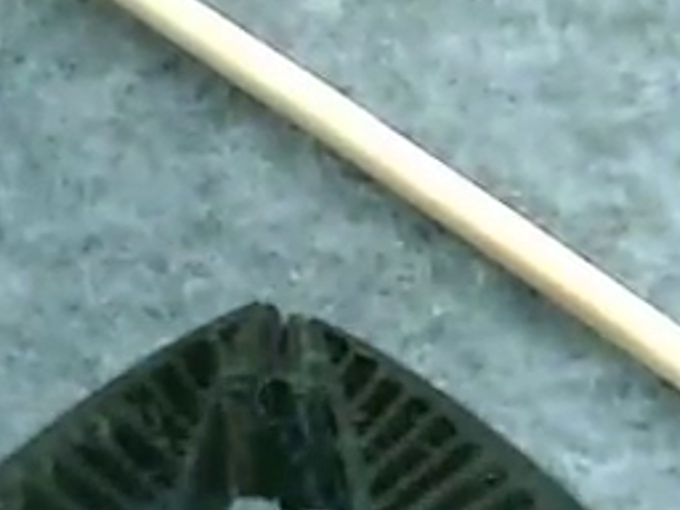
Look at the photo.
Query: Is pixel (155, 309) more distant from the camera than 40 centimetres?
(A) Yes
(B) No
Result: (B)
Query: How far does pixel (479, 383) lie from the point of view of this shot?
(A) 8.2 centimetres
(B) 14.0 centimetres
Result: (B)
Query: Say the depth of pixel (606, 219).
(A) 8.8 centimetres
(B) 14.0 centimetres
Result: (B)
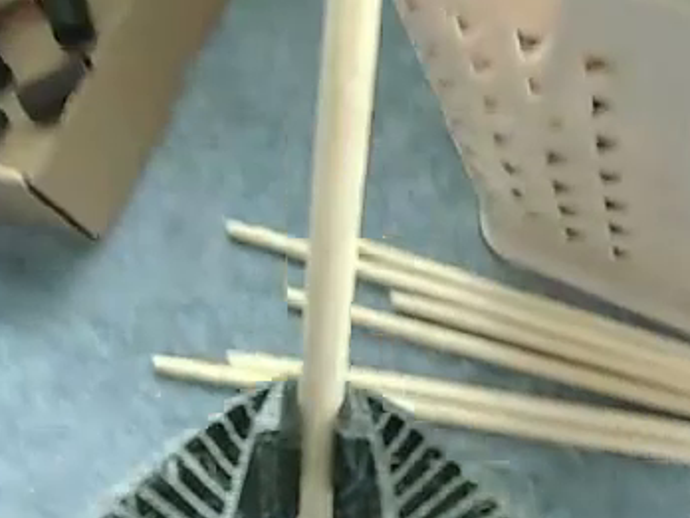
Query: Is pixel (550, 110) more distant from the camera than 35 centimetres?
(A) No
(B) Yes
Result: (A)
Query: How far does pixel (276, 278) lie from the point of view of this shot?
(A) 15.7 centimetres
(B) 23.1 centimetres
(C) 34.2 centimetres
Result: (C)
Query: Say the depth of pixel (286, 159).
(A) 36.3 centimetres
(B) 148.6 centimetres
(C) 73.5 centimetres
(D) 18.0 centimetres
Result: (A)
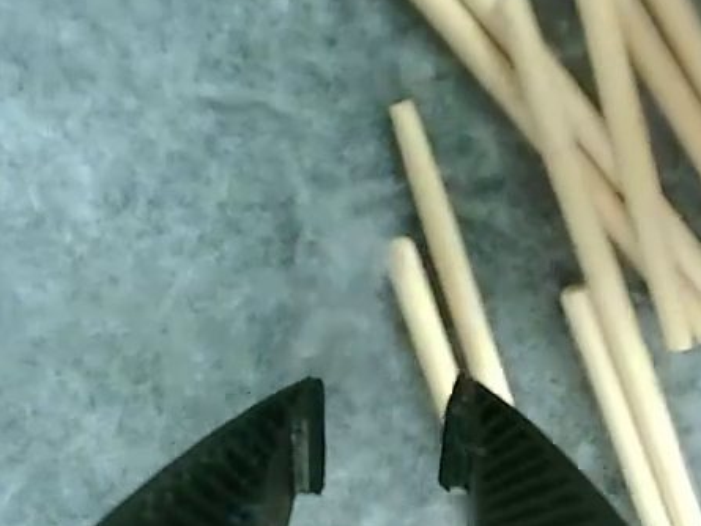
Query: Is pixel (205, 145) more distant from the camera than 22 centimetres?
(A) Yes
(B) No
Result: (B)
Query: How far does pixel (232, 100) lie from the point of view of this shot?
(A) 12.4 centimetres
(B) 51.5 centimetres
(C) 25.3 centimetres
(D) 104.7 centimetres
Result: (A)
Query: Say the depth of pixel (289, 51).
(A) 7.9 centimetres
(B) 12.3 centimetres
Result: (B)
